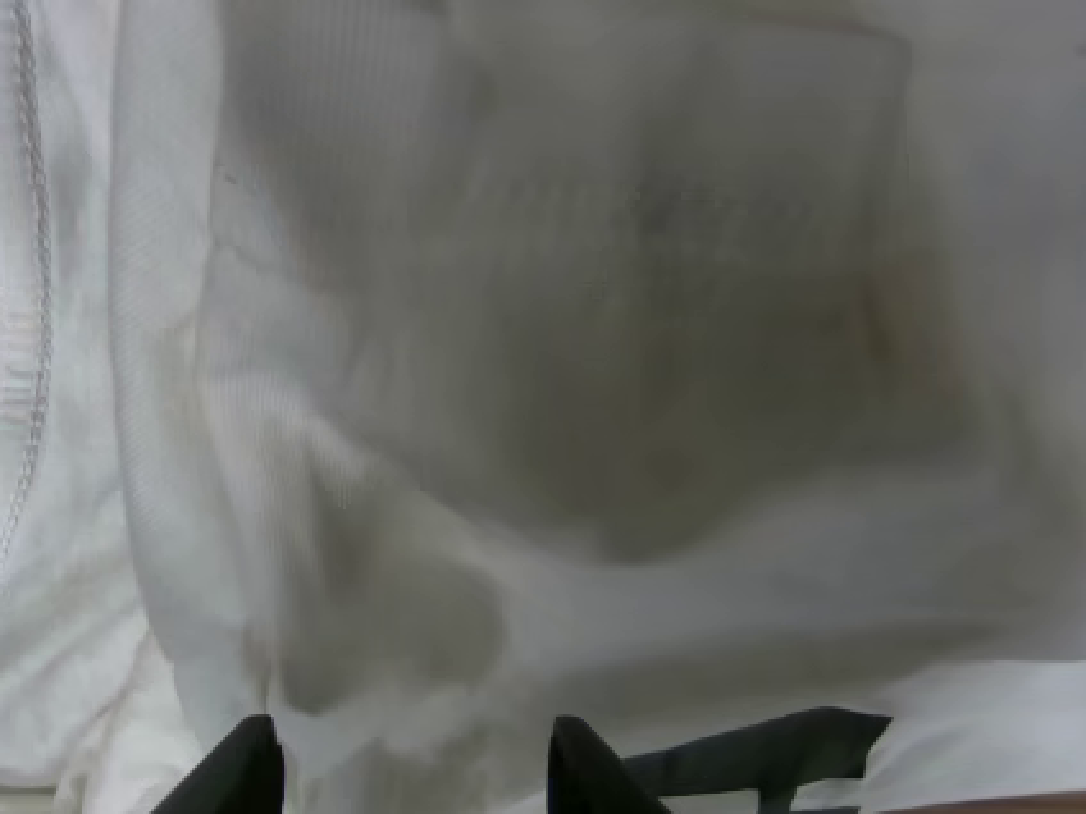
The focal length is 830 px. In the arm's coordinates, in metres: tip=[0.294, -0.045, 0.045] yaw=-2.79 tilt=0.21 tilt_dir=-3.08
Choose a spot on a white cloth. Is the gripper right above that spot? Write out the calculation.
White cloth: at (600, 359)
Going straight down, the gripper lands at: (354, 511)
Error right in the picture ≈ 0.042 m
Error up in the picture ≈ 0.023 m
Picture right, in the arm's axes = (cos(yaw), sin(yaw)) = (cos(-2.79), sin(-2.79)) = (-0.939, -0.344)
Picture up, in the arm's axes = (-sin(yaw), cos(yaw)) = (0.344, -0.939)
Move = error right × picture right + error up × picture up = 0.042 × (-0.939, -0.344) + 0.023 × (0.344, -0.939) = (-0.032, -0.036) m
Target = tip + move = (0.294, -0.045) + (-0.032, -0.036) = (0.262, -0.081) m
Length of the move = √((-0.032)² + (-0.036)²) = 0.048 m
Lined up (within 0.02 m)? 0.048 ≥ 0.02, so no
